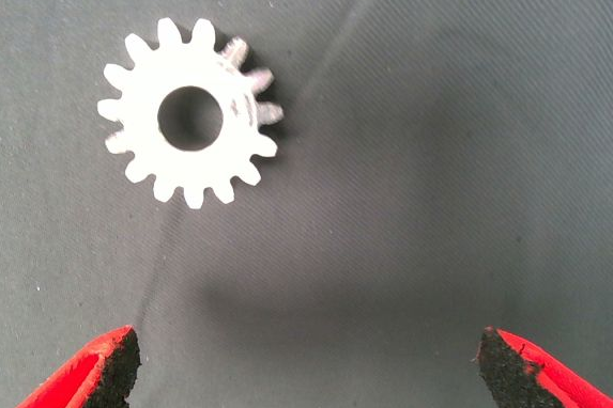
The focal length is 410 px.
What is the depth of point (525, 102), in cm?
11.5
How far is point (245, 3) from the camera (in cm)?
10.5
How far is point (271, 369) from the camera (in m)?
0.149
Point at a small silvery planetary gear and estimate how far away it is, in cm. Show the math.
Location: (179, 65)
Edge pixels: (142, 179), (241, 39)
Apparent span = sqrt((241 - 142)**2 + (179 - 39)**2) = 171 px
Actual span ~ 4.0 cm
Depth = focal length * actual span / apparent span = 410 * 4.0 / 171 = 9.6 cm
